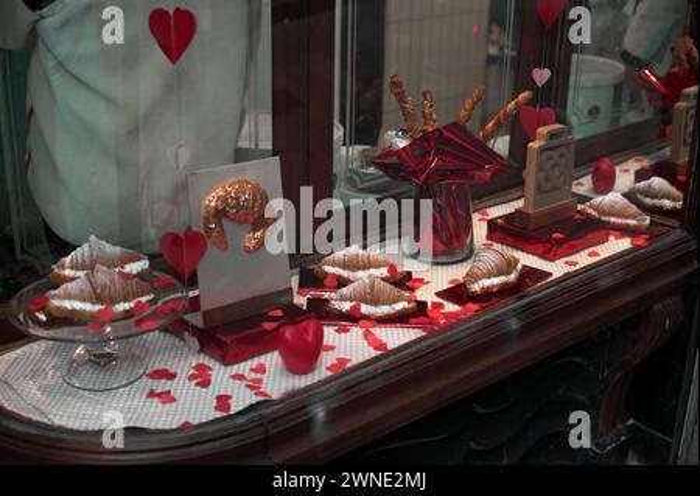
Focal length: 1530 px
Question: Depth of the chocolate-drizzled pastry at <97, 296> from the viewer?
Answer: 2.42m.

Question: Is the glass cake stand at <100, 339> less than 4m from the camera? Reply YES or NO.
Answer: YES.

Question: i need the depth for the red glass vase at <442, 223>
Answer: 2.81m.

Question: What distance separates the croissant at <372, 300> from point <52, 254>?
Answer: 0.55m.

Question: Along the viewing direction, how far away is the croissant at <372, 300>?
Answer: 2.62m.

Question: How far off is the pretzel stick at <405, 104> from whoever took this picture?
Answer: 2.74m.

Question: What is the depth value of point <150, 271>?
Answer: 2.50m.

